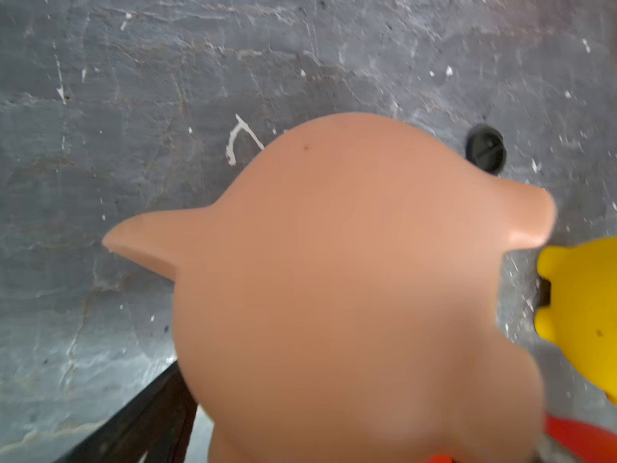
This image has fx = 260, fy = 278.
Prompt: What is the direct line distance between the spot at column 153, row 183 and the spot at column 152, row 20? Use millimetres. Tell me briefly.
Response: ~74 millimeters

Prompt: At what distance from the camera does the spot at column 153, row 183 appear? Use millimetres. Answer in a sentence.
Response: I'd say 130 millimeters.

Prompt: Now find how far the spot at column 333, row 73 is from the spot at column 118, row 369. Use millimetres. Tell me briefly.
Response: Around 188 millimeters, point to point.

Prompt: What depth does the camera see the spot at column 333, row 73 at? Use millimetres. Answer in a sentence.
Response: I'd estimate 154 millimeters.

Prompt: What depth would a depth sensor at the camera report for the spot at column 560, row 235? Use millimetres. Tell me briefly.
Response: 224 millimeters from the camera.

Prompt: Report the depth value at the spot at column 172, row 47. Use millimetres. Answer in a sentence.
Response: It's about 129 millimeters away.

Prompt: Depth to the spot at column 152, row 20, please. Use millimetres. Tell me briefly.
Response: About 126 millimeters from the camera.

